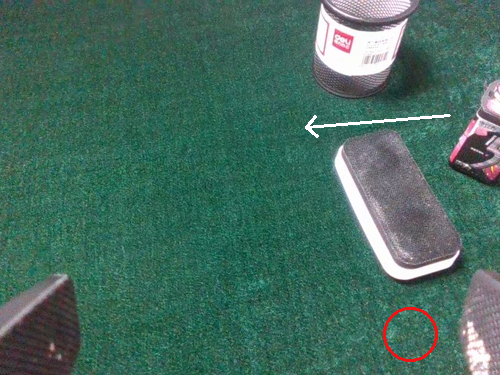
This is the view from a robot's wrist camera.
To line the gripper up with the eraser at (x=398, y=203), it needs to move 113 millimetres right.
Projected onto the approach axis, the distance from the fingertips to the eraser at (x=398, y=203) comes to 242 millimetres.
